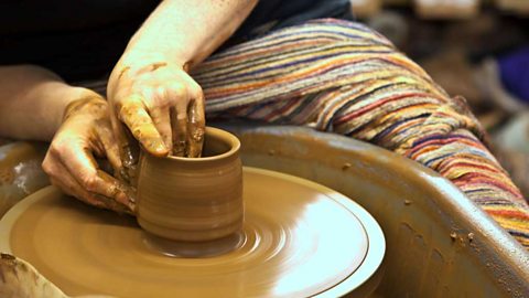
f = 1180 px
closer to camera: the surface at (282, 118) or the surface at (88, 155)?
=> the surface at (88, 155)
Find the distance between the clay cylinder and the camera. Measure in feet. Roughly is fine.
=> 4 feet
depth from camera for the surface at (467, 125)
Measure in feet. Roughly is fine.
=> 5 feet
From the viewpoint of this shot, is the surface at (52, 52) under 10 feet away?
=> yep
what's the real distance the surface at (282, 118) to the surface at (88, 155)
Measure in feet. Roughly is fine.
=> 1 foot
